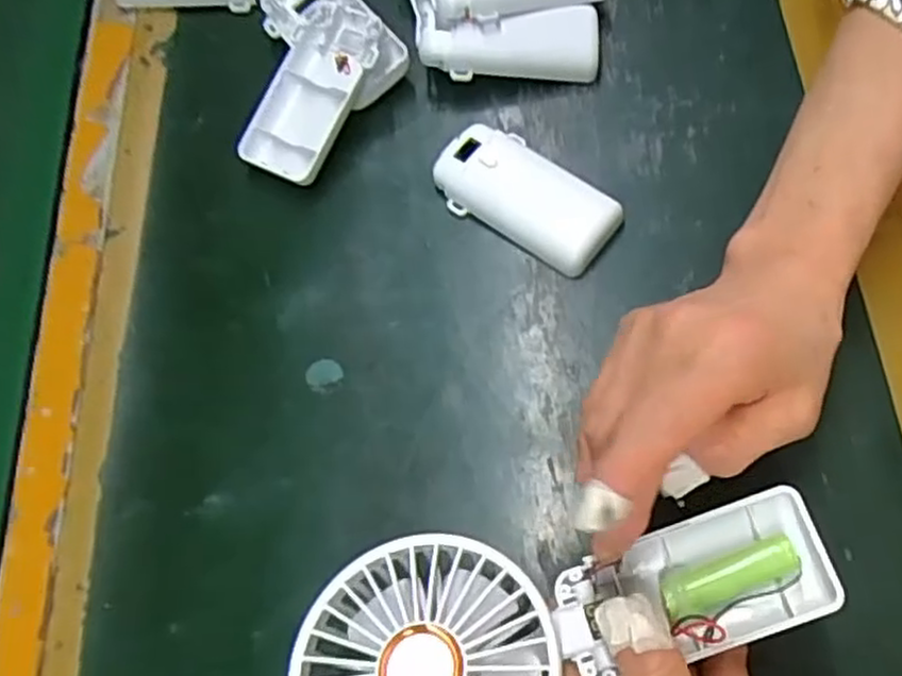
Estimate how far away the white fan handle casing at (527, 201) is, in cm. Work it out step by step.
Endpoints: (444, 148), (602, 250)
True size ≈ 9.3 cm
Size in the image = √((602 − 444)² + (250 − 148)²) = 188 px
Focal length ≈ 770 px
Distance = focal length × true size / size in the image = 770 × 9.3 / 188 = 38.1 cm
